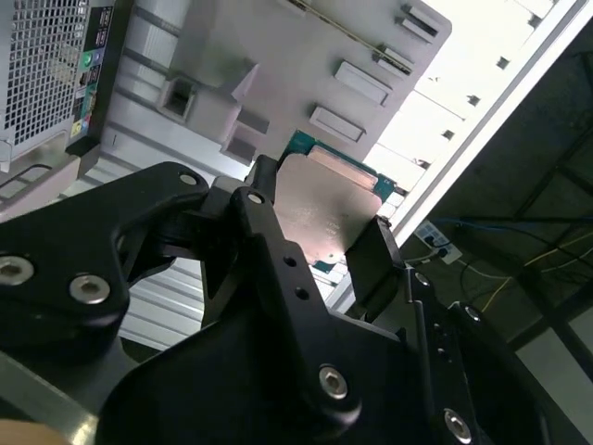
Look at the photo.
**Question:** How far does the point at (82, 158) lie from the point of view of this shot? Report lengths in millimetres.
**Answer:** 358 mm, roughly.

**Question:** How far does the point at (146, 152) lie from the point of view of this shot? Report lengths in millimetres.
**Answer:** 409 mm, roughly.

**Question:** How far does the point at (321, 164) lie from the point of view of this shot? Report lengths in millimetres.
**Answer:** 135 mm, roughly.

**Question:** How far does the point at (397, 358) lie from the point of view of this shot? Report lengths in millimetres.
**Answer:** 86 mm, roughly.

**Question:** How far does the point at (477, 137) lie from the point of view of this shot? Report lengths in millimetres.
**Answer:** 385 mm, roughly.

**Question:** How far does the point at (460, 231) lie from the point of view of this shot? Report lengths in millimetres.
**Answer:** 1380 mm, roughly.

